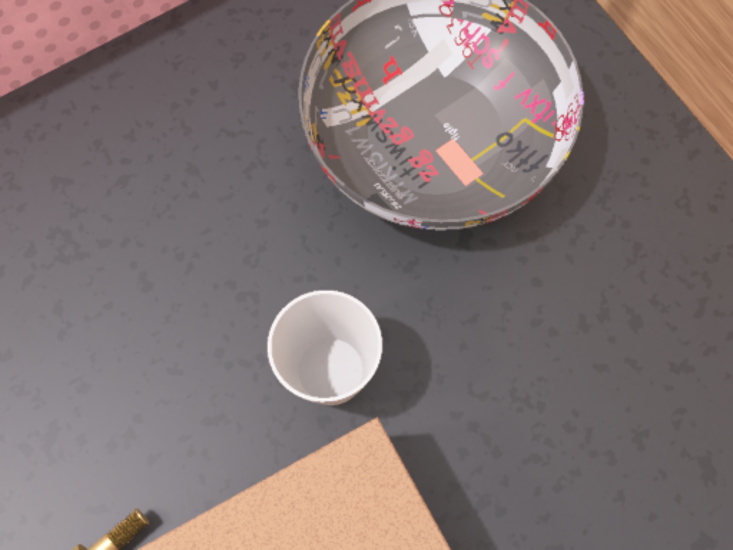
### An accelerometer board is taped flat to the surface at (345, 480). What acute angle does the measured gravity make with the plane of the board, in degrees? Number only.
90

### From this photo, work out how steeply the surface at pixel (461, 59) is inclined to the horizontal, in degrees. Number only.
32

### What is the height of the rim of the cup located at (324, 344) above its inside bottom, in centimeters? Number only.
5.1

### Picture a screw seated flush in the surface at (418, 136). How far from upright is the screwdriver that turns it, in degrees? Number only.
0

